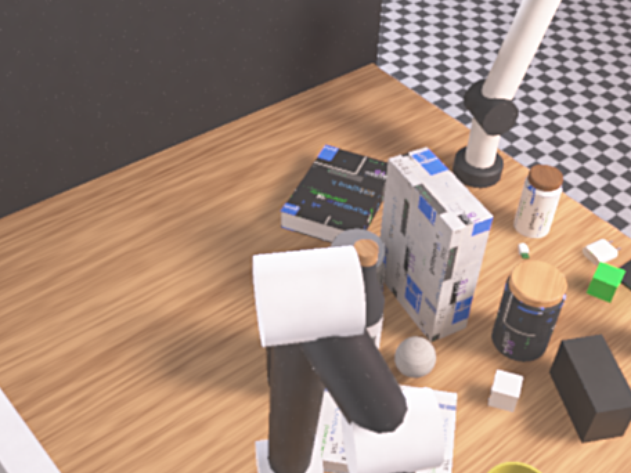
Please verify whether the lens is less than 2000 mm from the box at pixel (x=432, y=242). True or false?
True.
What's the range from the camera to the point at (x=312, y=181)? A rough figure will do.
~1353 mm.
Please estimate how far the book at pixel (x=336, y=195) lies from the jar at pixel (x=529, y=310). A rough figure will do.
~408 mm.
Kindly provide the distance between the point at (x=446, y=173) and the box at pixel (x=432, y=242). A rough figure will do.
~98 mm.
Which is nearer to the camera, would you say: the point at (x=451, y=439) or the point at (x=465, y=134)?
The point at (x=451, y=439).
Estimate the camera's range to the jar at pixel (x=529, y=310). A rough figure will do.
~1052 mm.
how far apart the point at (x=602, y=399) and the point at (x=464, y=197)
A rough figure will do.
~317 mm.
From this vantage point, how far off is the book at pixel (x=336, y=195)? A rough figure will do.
~1330 mm.
